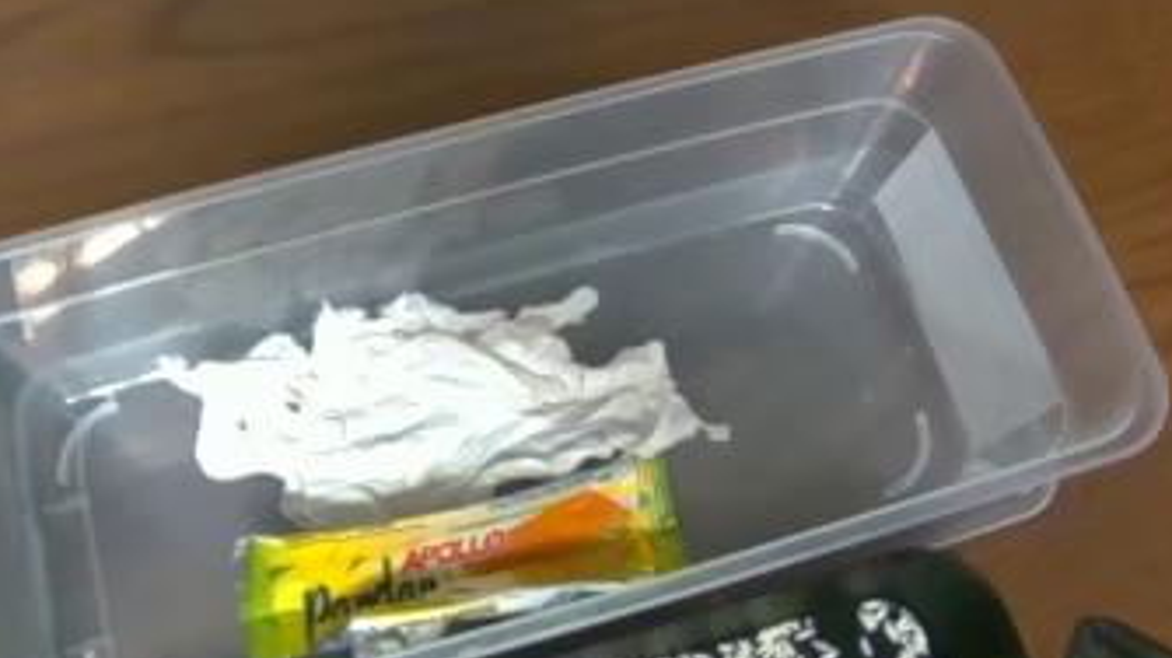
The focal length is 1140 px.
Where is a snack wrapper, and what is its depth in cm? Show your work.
Location: (582, 533)
Opposite edges: (244, 608), (672, 504)
Apparent size = sqrt((672 - 244)**2 + (608 - 504)**2) = 440 px
Real size ~ 13.4 cm
Distance from the camera = focal length * real size / apparent size = 1140 * 13.4 / 440 = 34.7 cm
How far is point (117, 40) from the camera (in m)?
0.445
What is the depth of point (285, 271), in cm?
34.9
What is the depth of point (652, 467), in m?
0.356
